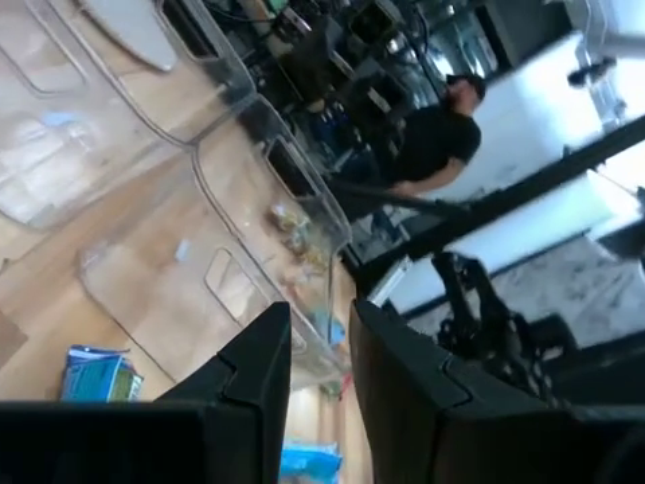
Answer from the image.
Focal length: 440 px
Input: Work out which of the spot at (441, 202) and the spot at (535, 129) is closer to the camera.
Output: spot at (441, 202)
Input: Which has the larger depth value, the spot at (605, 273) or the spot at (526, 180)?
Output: spot at (605, 273)
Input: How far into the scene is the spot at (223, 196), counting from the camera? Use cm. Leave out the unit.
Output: 49.1
